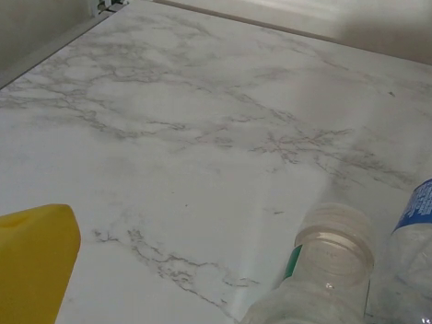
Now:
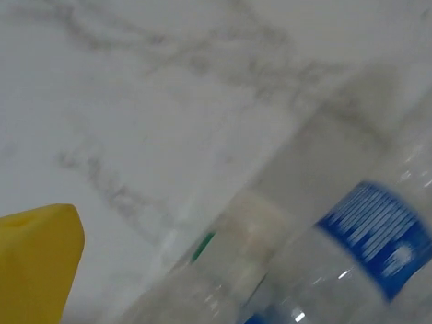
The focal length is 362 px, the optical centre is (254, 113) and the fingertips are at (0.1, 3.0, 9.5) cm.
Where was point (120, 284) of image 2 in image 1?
out of view
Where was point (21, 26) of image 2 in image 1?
[46, 128]
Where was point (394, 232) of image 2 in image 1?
out of view
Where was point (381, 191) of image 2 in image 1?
out of view
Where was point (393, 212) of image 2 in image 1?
out of view
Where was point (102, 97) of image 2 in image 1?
[135, 175]
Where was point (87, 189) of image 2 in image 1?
[130, 261]
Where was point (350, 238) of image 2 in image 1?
out of view
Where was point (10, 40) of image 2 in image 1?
[35, 139]
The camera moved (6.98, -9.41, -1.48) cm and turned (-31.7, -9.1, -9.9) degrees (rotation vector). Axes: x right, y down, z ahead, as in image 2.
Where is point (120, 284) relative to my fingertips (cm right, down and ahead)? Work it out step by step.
In image 1: out of view, so can't triangulate
Estimated depth: about 21.4 cm
Right of the camera: about -8.0 cm
Down from the camera: about 10.3 cm
Offset = (right, down, depth) - fingertips = (-8.0, 10.3, 21.4) - (0.1, 3.0, 9.5) = (-8.1, 7.3, 11.9) cm
Would closing now pinch that exact spot? no
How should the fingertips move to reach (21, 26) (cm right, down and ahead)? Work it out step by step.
In image 1: (46, 128)
Lens distortion: small
Corrected for the turn = (46, 128) rotated by (31.7, 9.1, 9.9) degrees = (109, -119)
Shift in y = -119 - 26 = -145 px
Pixels from centre = -119 - 113 = -232 px
Depth = (focal length * move down - pixels from centre * move ahead) / shift = (362 * (-9.41) - (-232) * (-1.48)) / (-145) = (-3406.42 - 343.36) / (-145) = -3749.78 / (-145) = 25.9 cm
Right of the camera: about -16.9 cm
Down from the camera: about -6.3 cm
Offset = (right, down, depth) - fingertips = (-16.9, -6.3, 25.9) - (0.1, 3.0, 9.5) = (-17.0, -9.3, 16.4) cm
Would closing now pinch that exact spot? no
